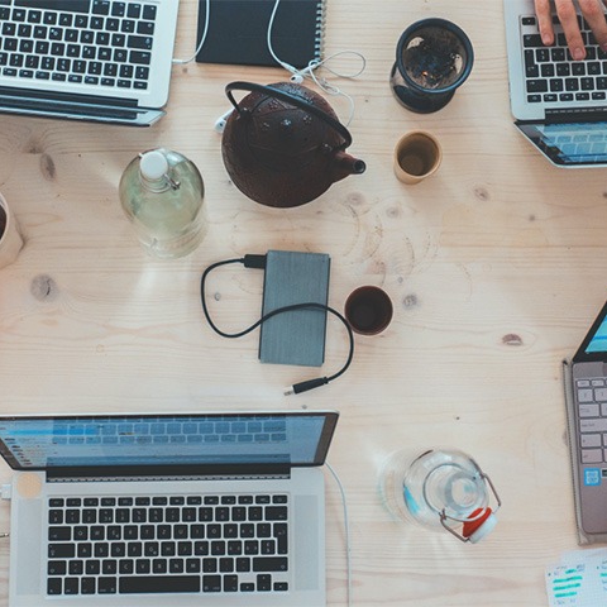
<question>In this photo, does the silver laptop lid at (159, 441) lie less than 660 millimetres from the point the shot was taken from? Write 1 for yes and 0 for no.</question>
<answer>0</answer>
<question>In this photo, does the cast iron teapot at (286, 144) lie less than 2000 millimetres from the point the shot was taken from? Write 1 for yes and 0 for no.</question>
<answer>1</answer>
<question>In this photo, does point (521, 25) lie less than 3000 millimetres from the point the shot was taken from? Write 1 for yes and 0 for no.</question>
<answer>1</answer>
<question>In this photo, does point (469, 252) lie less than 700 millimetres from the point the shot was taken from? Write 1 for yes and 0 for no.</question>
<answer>0</answer>
